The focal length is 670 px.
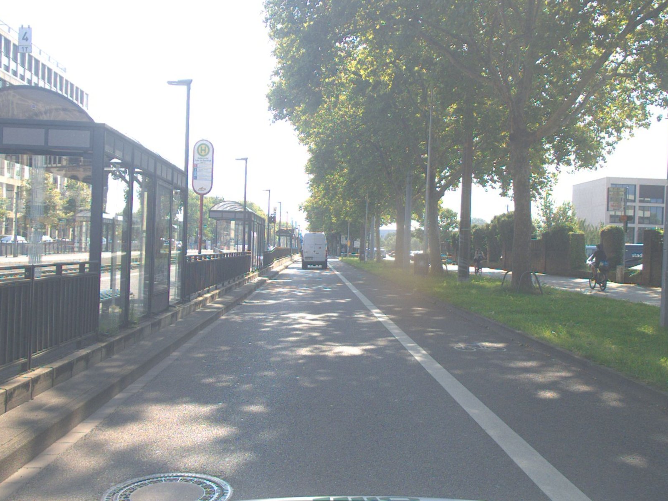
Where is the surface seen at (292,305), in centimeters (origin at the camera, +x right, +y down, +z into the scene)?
(-108, 136, 1734)

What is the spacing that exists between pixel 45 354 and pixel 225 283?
13.6m

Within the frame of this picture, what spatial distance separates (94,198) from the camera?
8236mm

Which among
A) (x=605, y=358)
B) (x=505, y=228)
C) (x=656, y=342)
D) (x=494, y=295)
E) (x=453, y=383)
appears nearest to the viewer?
(x=453, y=383)

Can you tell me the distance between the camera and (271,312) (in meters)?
15.6

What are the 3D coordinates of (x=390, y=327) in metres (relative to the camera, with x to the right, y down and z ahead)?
(1.07, 1.39, 12.73)

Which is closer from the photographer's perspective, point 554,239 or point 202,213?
point 202,213

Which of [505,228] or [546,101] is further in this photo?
[505,228]

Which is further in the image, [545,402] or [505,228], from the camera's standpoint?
[505,228]

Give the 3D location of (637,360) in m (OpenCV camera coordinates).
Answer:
(3.76, 1.30, 8.39)

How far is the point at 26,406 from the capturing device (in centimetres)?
567

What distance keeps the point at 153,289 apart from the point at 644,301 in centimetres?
1402

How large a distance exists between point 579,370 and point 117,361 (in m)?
5.67

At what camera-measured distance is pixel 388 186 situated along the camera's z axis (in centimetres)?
5764

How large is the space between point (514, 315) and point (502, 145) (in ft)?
90.6

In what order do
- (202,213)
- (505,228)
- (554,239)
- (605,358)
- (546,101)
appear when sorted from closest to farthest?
(605,358) < (202,213) < (546,101) < (554,239) < (505,228)

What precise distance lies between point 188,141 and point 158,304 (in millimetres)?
4650

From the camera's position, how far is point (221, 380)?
7618mm

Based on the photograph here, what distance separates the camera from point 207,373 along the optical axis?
8029 mm

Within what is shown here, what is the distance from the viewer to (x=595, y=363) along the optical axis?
8454 mm

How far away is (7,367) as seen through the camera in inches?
220

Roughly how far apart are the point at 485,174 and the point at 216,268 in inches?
1269

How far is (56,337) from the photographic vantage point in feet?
22.7
